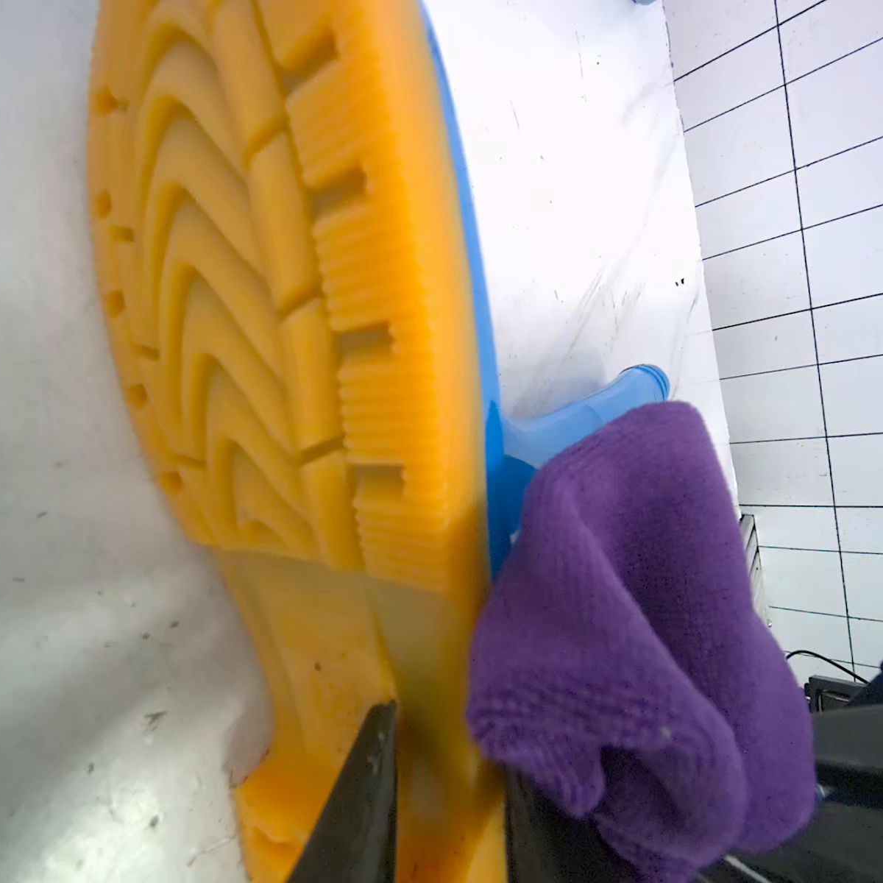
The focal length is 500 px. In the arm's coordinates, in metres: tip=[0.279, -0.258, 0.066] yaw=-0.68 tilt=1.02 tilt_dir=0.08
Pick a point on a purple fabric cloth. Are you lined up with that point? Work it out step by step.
Purple fabric cloth: pixel (636, 691)
Where the gripper would land if it went straight down: (431, 722)
Offset right in the picture ~ -0.011 m (as if seen from straight overhead; perspective puts the point's pixel right of the landing spot)
Offset up in the picture ~ 0.017 m
Picture right, in the arm's axes = (cos(yaw), sin(yaw)) = (cos(-0.68), sin(-0.68)) = (0.778, -0.629)
Picture up, in the arm's axes = (-sin(yaw), cos(yaw)) = (0.629, 0.778)
Move = offset right * picture right + offset up * picture up = -0.011 * (0.778, -0.629) + 0.017 * (0.629, 0.778) = (0.002, 0.020) m
Target = tip + move = (0.279, -0.258) + (0.002, 0.020) = (0.281, -0.238) m
Distance to move = sqrt(0.002**2 + 0.020**2) = 0.02010 m
Lined up (within 0.02 m)? 0.02010 >= 0.02, so no
